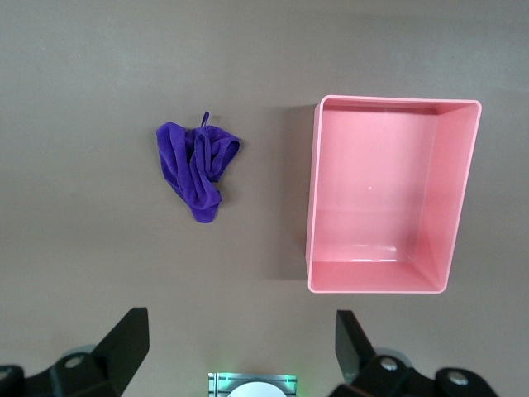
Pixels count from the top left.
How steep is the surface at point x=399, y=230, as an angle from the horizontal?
Roughly 1 degree
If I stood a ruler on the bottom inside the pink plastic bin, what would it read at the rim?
Roughly 9.4 centimeters
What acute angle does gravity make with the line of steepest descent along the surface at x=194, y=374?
Roughly 90 degrees
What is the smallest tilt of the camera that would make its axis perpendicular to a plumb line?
Roughly 75 degrees
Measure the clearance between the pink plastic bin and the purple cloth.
Roughly 12.4 centimeters
